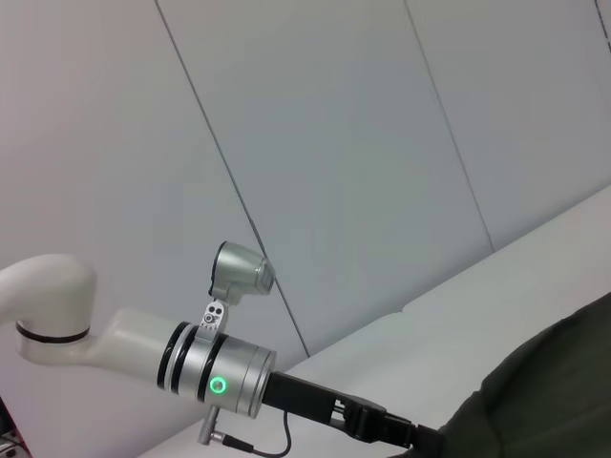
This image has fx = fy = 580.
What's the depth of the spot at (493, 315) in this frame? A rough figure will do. Approximately 76 cm.
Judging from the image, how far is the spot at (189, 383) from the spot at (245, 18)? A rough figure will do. Approximately 58 cm.
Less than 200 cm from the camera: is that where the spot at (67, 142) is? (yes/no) Yes.
